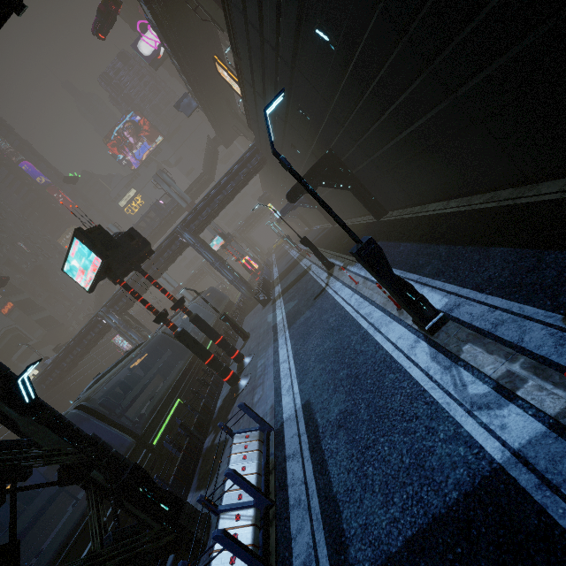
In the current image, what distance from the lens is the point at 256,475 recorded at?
6.61 metres

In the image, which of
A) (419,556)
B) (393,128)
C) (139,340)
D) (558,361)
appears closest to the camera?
(419,556)

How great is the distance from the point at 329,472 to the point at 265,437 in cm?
285

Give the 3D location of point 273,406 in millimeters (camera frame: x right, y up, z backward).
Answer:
(-305, -4049, -9289)

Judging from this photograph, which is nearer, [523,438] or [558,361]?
[523,438]

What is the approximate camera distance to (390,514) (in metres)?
4.03

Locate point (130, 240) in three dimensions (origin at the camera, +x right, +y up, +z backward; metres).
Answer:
(-7.74, 2.18, -14.36)

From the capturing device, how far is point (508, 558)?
2857 mm

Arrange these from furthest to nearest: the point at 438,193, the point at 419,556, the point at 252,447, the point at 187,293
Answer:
1. the point at 187,293
2. the point at 438,193
3. the point at 252,447
4. the point at 419,556

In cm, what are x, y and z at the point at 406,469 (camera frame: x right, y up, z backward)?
(189, -285, -434)

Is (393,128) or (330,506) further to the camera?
(393,128)

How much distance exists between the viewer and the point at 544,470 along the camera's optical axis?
10.3ft

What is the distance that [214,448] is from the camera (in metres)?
10.4

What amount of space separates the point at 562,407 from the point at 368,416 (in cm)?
311

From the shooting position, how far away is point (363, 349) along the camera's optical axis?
7.73m

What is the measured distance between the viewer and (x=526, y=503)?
3.05 m

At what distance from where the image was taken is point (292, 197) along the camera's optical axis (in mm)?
16016

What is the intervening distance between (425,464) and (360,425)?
1.67m

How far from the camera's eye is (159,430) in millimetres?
12188

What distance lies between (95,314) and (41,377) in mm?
12106

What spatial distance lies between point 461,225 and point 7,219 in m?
106

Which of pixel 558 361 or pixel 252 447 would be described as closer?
pixel 558 361

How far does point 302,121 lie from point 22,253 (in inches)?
3550
